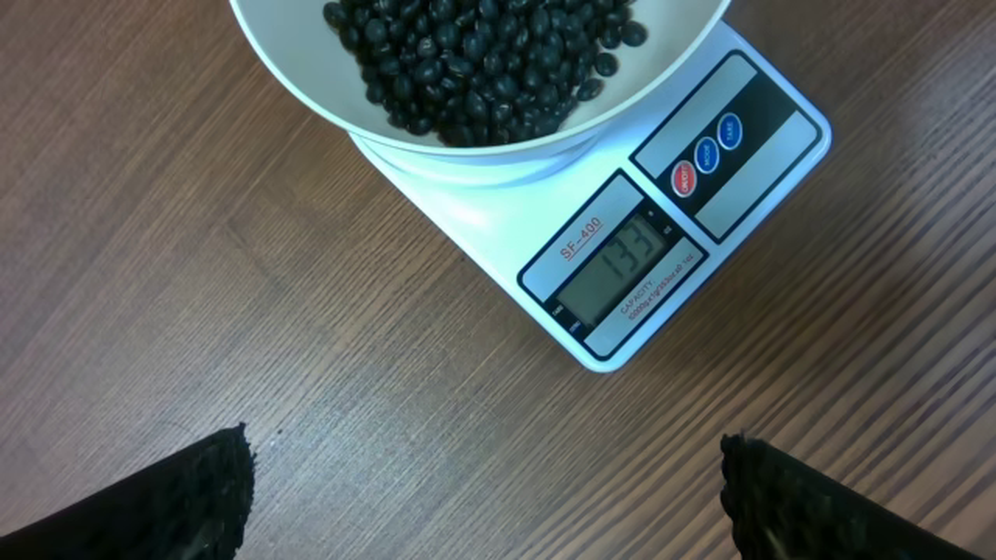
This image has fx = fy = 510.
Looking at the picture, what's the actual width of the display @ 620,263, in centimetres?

2.2 centimetres

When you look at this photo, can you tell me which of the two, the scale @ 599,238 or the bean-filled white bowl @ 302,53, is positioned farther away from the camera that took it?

The scale

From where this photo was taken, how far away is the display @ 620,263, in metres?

0.223 metres

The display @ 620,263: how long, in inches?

2.0 inches

